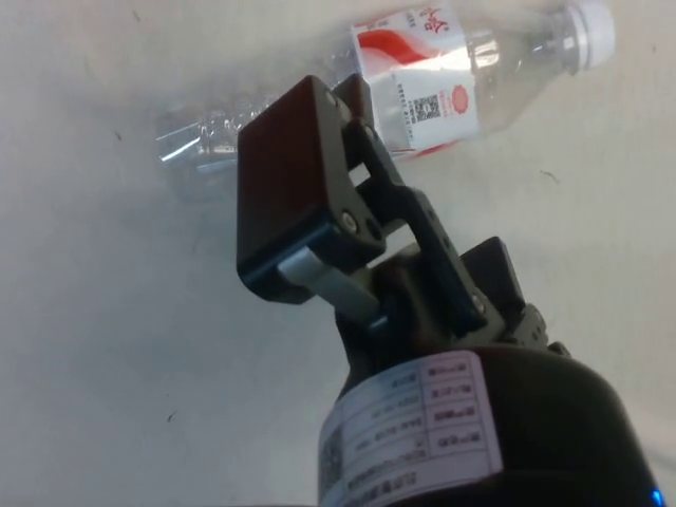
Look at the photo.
Tell me the distance between the camera and point x=429, y=93. Answer in a sentence. Point x=429, y=93 sits about 29.9 centimetres away.
Ranking the bottle at x=423, y=86 and point x=476, y=144 by distance from the camera, which comes out farther? Answer in a sentence. Point x=476, y=144 is the more distant one.
is point x=30, y=461 closer than 40 centimetres to the camera
Write 1 for yes and 0 for no. 0
Depth reading at point x=2, y=300? Tell me briefly. Roughly 42.7 centimetres from the viewpoint.
